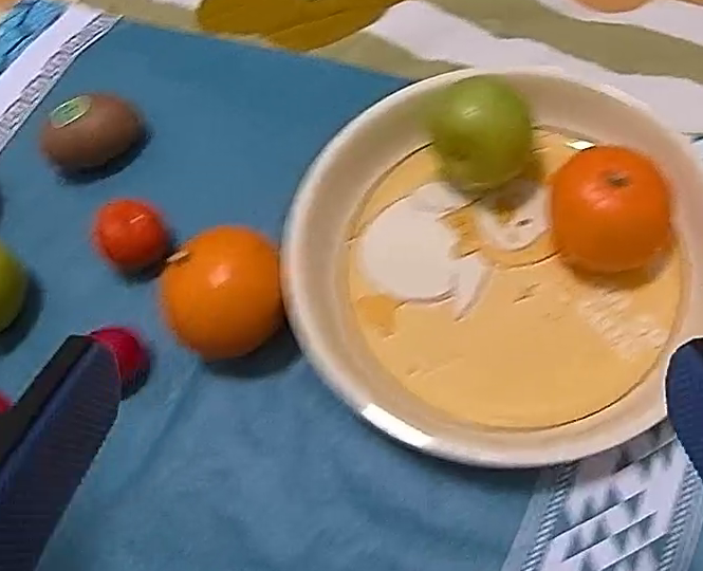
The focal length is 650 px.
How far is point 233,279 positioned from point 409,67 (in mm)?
422

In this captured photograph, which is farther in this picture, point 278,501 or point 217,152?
point 217,152

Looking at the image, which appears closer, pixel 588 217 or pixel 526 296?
pixel 588 217

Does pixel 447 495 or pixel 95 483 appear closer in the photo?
pixel 447 495

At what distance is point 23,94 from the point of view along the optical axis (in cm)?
42.6

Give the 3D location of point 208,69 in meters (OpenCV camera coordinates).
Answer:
(-0.096, -0.140, 0.406)

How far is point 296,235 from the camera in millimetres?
287

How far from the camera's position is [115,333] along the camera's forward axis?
0.295 metres

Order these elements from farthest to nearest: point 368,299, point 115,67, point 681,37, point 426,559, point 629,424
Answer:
point 681,37 → point 115,67 → point 368,299 → point 426,559 → point 629,424

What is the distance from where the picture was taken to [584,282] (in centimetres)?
28.4

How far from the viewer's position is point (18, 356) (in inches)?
12.69

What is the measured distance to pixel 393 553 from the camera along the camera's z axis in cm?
25.0

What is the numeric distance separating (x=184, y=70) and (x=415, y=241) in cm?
21.3

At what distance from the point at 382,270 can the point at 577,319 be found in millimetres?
93

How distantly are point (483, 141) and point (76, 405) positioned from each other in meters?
0.228

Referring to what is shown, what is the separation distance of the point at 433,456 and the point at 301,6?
59.2cm

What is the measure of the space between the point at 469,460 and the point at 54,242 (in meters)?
0.265

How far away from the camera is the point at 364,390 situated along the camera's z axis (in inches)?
9.85

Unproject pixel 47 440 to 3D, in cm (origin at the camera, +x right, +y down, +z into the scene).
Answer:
(-4.5, 2.4, 8.7)

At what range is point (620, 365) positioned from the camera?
10.32 inches

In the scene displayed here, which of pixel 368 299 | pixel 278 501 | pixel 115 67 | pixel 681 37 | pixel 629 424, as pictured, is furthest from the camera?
pixel 681 37

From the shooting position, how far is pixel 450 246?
30.5cm

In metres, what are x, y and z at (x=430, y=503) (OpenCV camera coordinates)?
(0.031, 0.092, 0.258)
